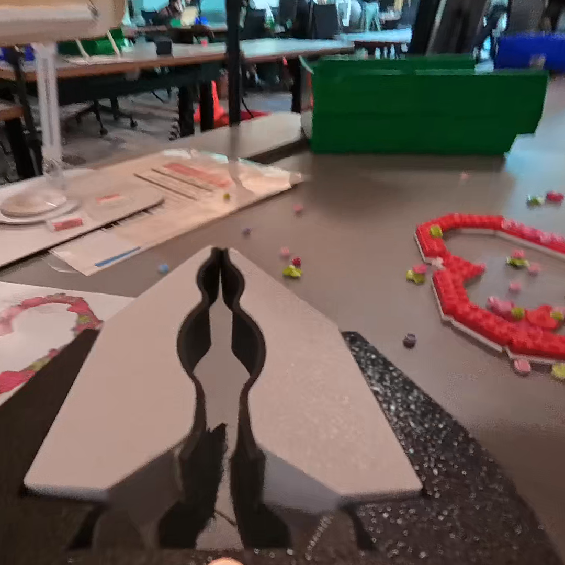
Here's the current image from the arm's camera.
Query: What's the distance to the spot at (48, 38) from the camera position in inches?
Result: approx. 13.9 inches
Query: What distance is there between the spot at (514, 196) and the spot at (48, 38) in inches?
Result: approx. 19.2 inches
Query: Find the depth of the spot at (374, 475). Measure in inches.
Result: approx. 2.7 inches
